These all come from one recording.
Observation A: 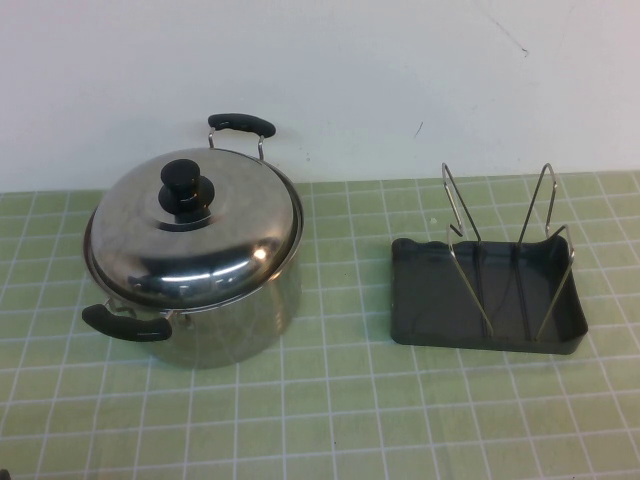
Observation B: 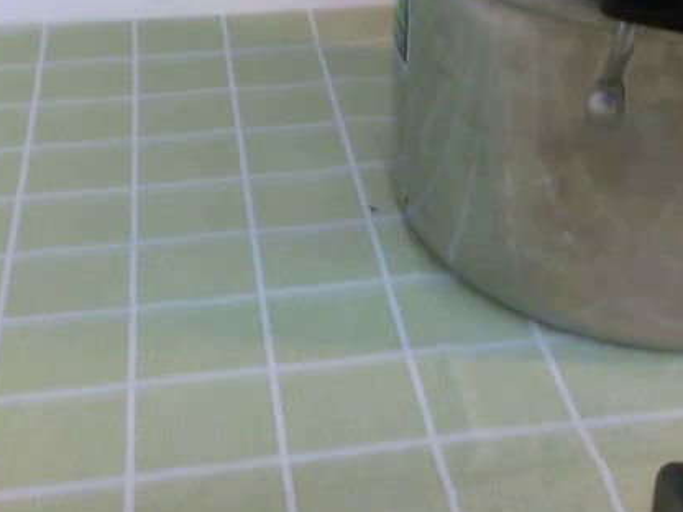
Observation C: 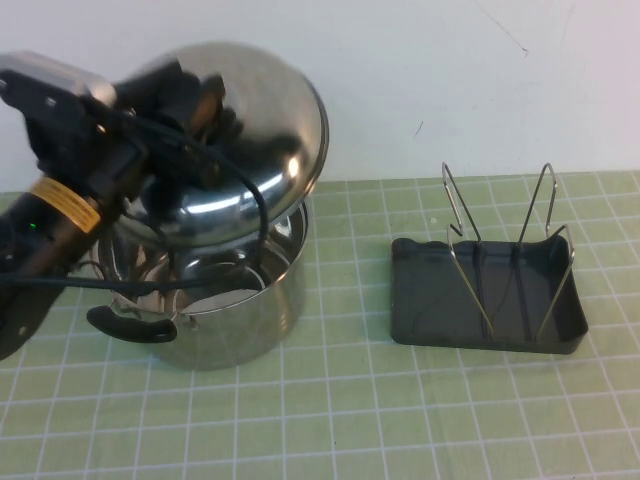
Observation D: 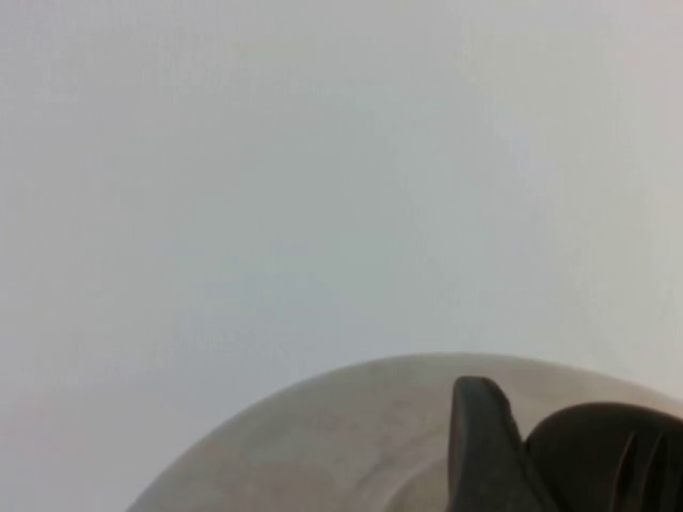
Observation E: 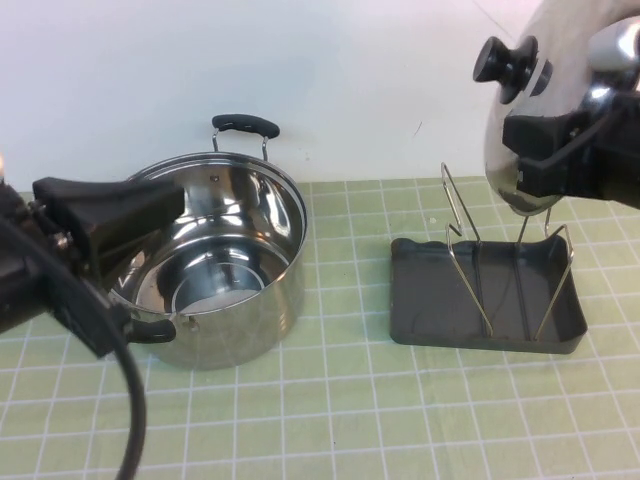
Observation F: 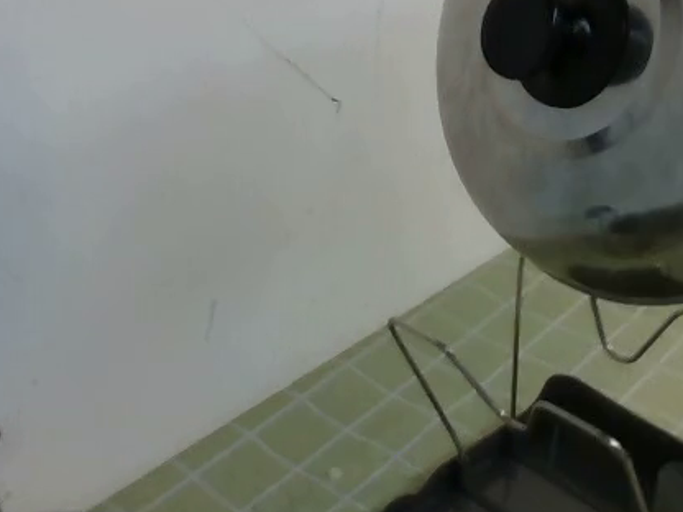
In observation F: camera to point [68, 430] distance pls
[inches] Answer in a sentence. The camera is 20.9 inches from point [68, 430].
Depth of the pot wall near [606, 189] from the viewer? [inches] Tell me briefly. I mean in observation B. 13.0 inches, roughly.
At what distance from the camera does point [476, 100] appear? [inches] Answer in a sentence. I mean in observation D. That's 12.0 inches.
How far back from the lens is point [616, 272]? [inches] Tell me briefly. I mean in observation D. Close to 15.2 inches.
